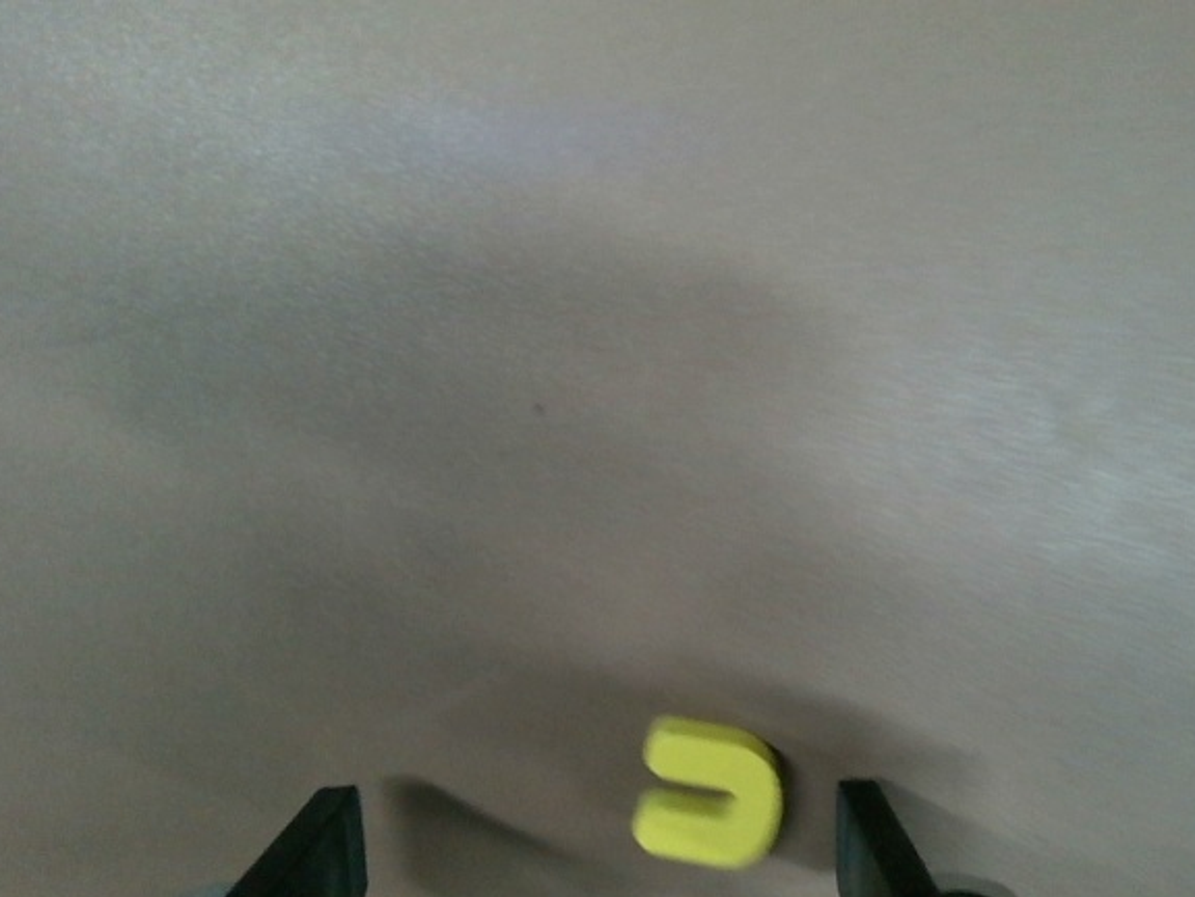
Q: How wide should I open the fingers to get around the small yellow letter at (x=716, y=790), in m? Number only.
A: 0.023
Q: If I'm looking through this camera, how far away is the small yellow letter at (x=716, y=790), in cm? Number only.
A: 14.6
